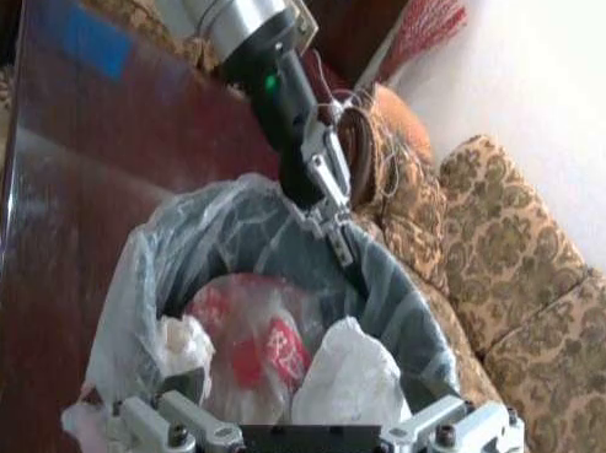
What's the distance to point 25,399 from the camera position? [m] 0.43 m
Point 504,173 — depth? [m] 1.99 m
Camera distance of point 498,200? [m] 1.96 m
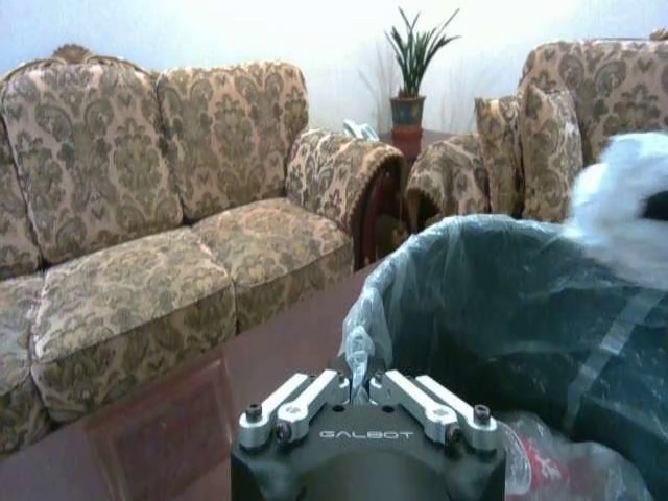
What's the distance to point 63,297 from the camera position? [m] 1.13 m
Point 327,285 — depth? [m] 1.40 m
Camera distance of point 40,323? [m] 1.04 m
